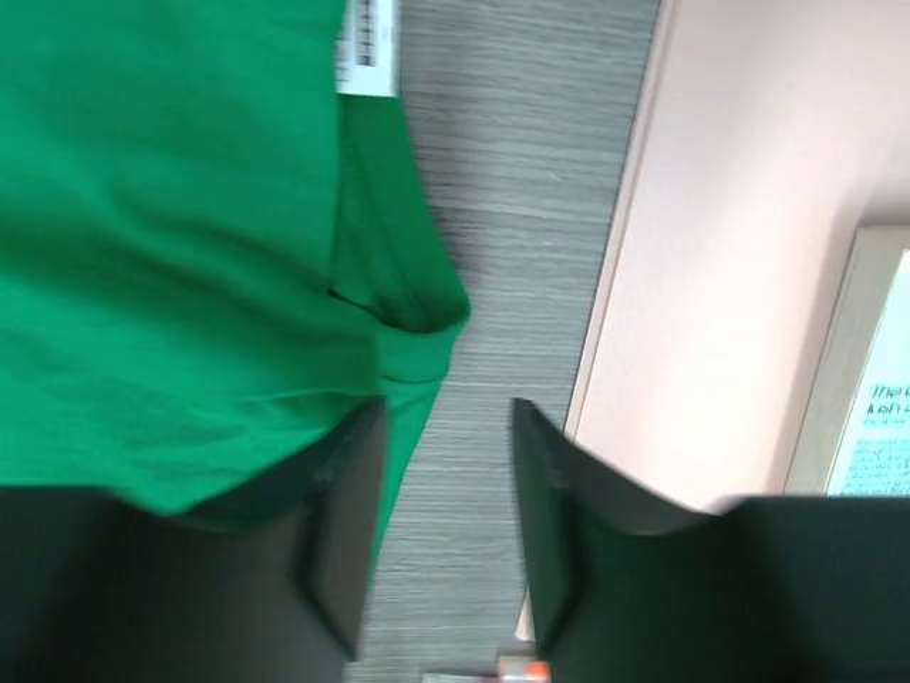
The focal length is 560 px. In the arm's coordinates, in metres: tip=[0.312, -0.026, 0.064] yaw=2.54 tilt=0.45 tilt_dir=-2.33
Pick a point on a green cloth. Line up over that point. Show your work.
Green cloth: pixel (225, 269)
Spot straight below the gripper: (440, 356)
Error right in the picture ≈ -0.061 m
Error up in the picture ≈ 0.031 m
Picture right, in the arm's axes = (cos(yaw), sin(yaw)) = (cos(2.54), sin(2.54)) = (-0.824, 0.566)
Picture up, in the arm's axes = (-sin(yaw), cos(yaw)) = (-0.566, -0.824)
Move = error right × picture right + error up × picture up = -0.061 × (-0.824, 0.566) + 0.031 × (-0.566, -0.824) = (0.033, -0.060) m
Target = tip + move = (0.312, -0.026) + (0.033, -0.060) = (0.345, -0.086) m
Length of the move = √(0.033² + (-0.060)²) = 0.068 m
Lined up before the move (within 0.02 m)? 0.068 ≥ 0.02, so no
